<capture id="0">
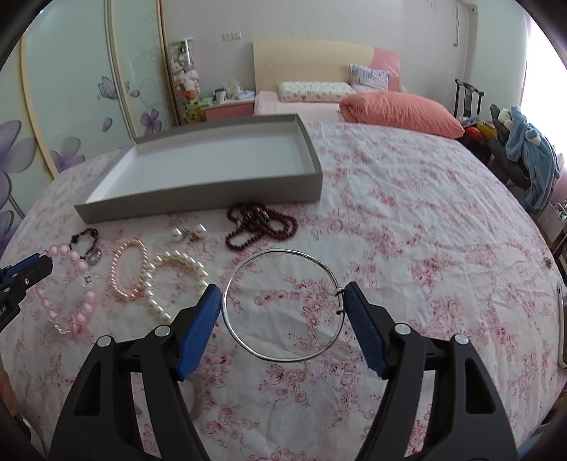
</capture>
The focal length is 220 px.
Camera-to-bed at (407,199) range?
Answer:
0.226m
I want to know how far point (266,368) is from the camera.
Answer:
0.117m
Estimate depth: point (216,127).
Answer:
0.345m
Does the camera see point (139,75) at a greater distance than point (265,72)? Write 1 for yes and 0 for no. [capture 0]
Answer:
0
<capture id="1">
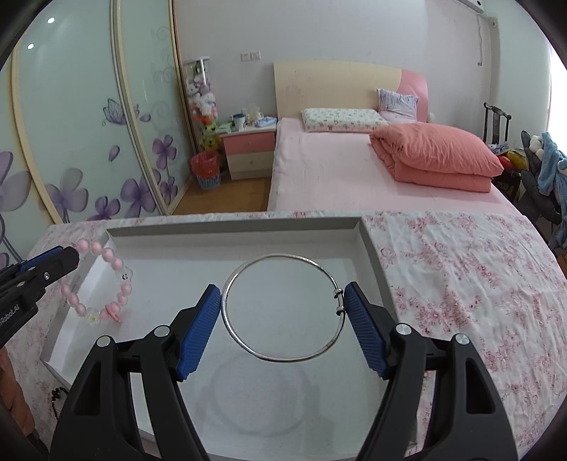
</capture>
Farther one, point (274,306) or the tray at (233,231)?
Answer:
the tray at (233,231)
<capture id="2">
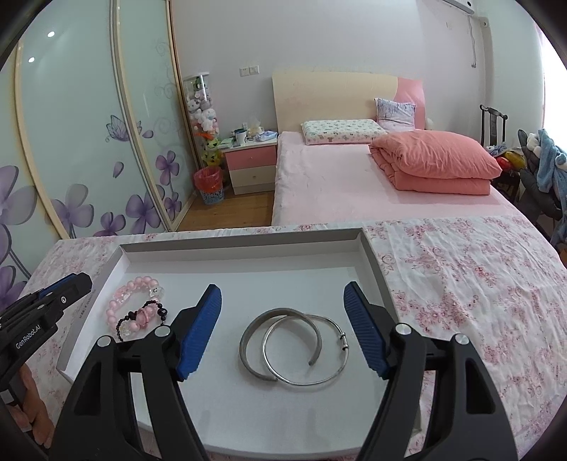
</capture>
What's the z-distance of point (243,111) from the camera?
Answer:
1.826m
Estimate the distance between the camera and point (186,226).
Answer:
1.681m
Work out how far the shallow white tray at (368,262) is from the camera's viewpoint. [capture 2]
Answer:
0.204m
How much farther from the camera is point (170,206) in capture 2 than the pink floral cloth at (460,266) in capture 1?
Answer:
1.410m
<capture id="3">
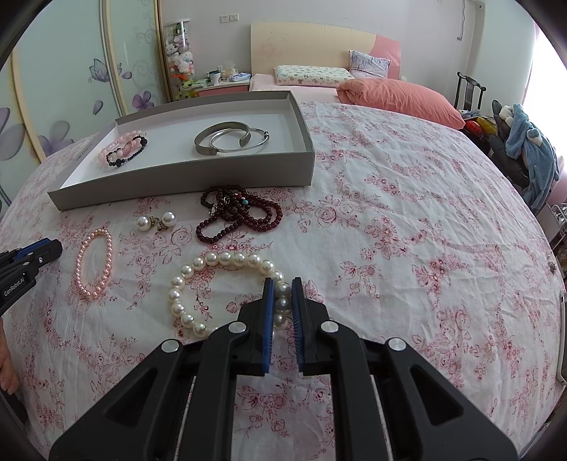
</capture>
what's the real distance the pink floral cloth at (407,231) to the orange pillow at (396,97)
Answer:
1.075m
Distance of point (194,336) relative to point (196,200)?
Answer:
0.113m
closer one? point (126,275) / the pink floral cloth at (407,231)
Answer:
point (126,275)
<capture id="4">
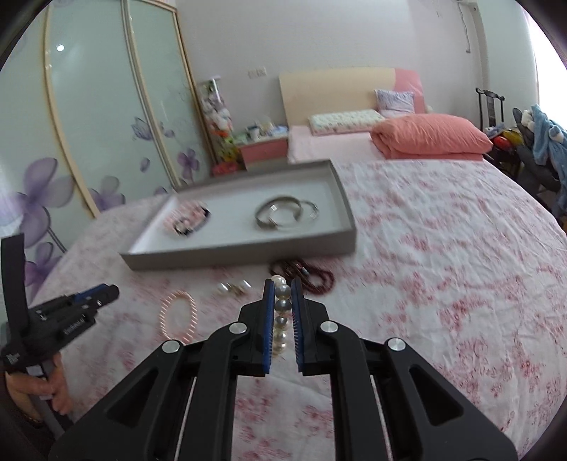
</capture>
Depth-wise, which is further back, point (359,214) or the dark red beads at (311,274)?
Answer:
point (359,214)
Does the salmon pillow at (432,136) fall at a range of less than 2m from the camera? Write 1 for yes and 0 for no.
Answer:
1
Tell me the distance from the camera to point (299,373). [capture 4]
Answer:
0.140m
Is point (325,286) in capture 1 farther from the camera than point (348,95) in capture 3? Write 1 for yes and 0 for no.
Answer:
0
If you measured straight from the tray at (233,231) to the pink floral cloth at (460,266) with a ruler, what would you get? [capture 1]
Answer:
0.261m
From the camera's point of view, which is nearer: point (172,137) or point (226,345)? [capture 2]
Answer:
point (226,345)
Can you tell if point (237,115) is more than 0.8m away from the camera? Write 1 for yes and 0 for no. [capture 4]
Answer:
1
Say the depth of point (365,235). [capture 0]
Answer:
0.190m
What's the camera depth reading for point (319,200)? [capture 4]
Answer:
0.325m
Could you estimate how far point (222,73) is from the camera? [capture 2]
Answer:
1.584m
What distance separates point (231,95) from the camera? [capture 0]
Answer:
1.714m
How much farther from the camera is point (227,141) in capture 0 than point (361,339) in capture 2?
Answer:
0.259m
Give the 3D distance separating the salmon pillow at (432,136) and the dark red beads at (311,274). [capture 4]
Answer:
1.119m
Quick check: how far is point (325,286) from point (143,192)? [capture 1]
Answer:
1.522m
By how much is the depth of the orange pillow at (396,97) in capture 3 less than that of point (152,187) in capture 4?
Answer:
0.476m
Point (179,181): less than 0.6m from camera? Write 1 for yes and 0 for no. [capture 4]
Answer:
0
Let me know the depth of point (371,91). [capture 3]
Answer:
0.861m
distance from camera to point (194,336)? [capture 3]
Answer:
0.108m
